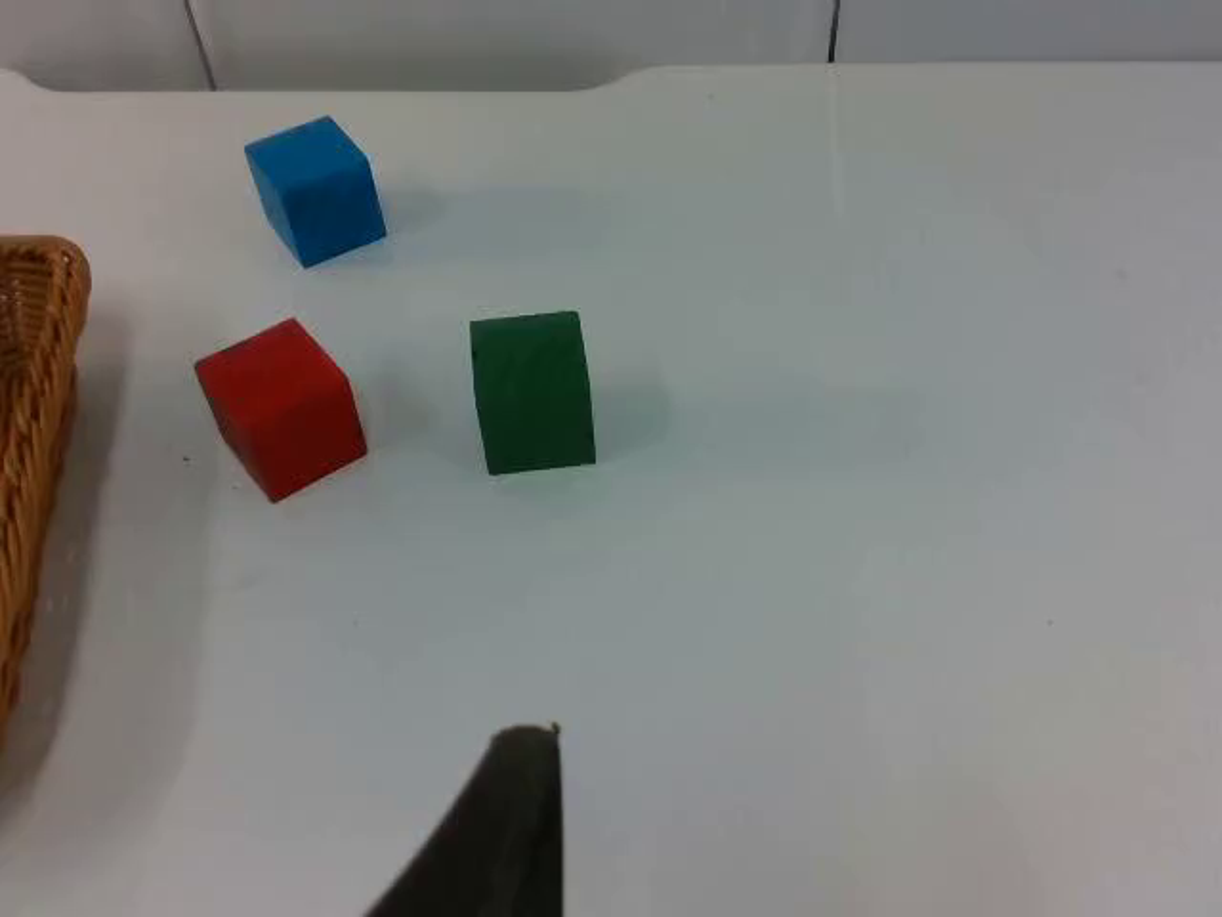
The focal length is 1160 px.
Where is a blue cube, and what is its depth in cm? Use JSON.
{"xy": [312, 172], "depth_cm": 59.5}
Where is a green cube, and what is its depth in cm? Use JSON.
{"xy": [527, 358], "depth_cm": 49.6}
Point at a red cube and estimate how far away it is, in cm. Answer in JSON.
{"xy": [281, 400], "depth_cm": 49.1}
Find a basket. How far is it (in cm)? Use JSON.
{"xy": [44, 272], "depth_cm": 54.1}
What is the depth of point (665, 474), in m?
0.52
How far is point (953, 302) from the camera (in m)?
0.59
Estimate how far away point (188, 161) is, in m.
0.69
